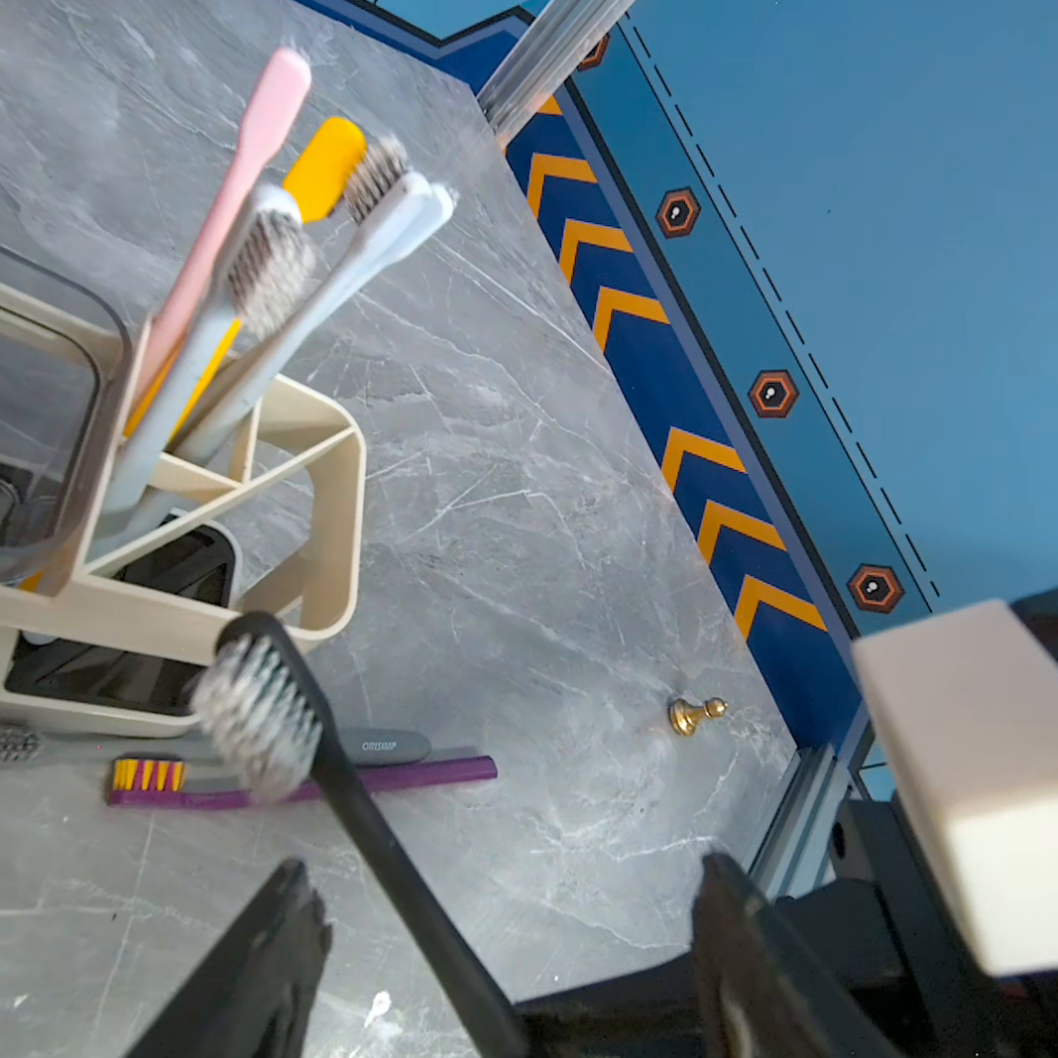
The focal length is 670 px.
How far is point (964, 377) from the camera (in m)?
0.564
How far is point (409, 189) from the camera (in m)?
0.162
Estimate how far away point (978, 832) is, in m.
0.074
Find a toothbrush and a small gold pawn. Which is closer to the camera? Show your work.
Toothbrush: at (284, 85), depth: about 15.2 cm
Small gold pawn: at (686, 713), depth: about 49.6 cm
Depths: 15.2 < 49.6
Answer: toothbrush
